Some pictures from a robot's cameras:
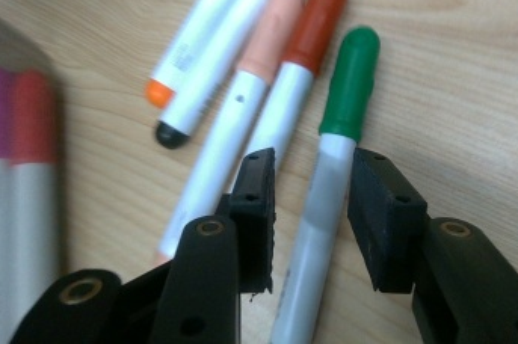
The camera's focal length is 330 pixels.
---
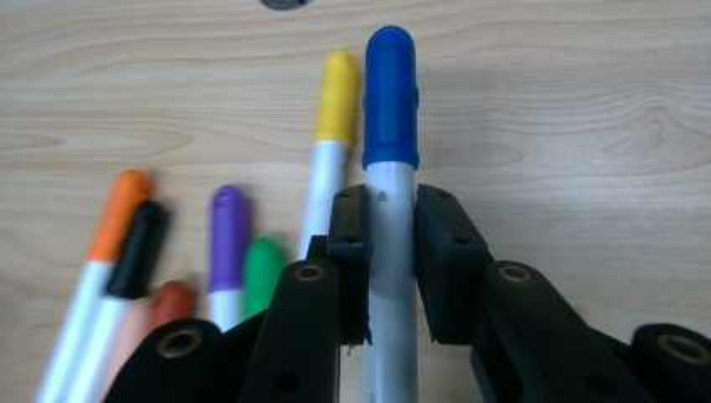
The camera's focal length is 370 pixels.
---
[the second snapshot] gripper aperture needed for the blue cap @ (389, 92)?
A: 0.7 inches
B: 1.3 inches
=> A: 0.7 inches
